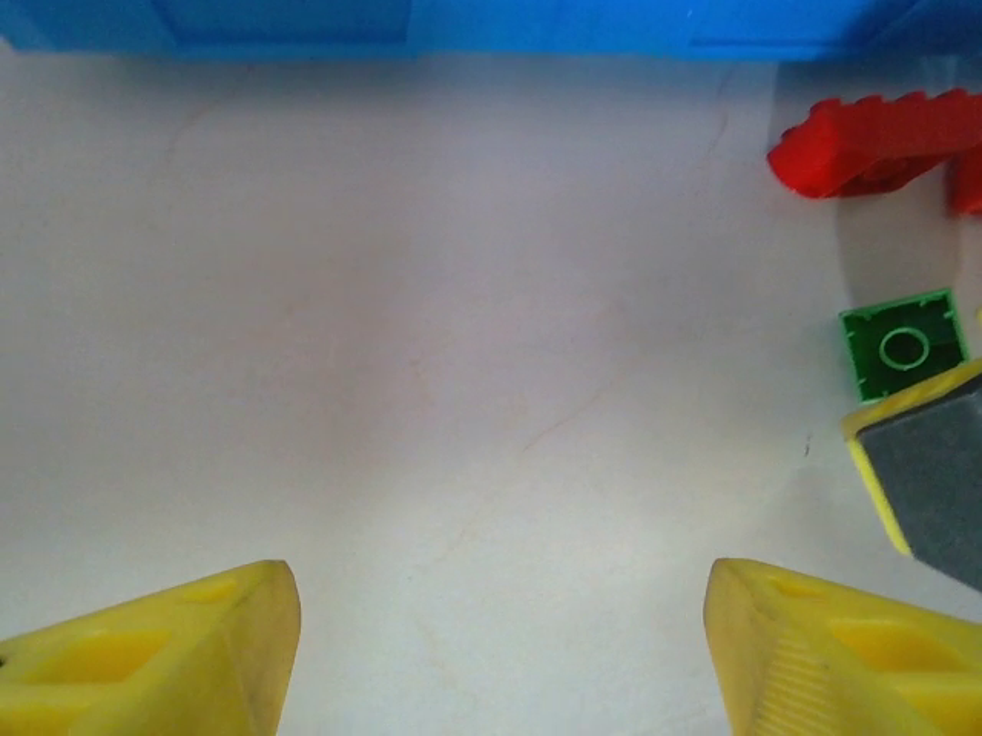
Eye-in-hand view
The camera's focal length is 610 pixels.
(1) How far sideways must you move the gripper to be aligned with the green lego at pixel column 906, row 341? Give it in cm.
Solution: 13.2 centimeters to the right
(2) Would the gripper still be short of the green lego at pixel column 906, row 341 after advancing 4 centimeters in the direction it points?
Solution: yes
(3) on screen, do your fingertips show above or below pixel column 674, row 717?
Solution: above
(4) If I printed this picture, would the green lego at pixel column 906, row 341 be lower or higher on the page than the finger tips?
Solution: higher
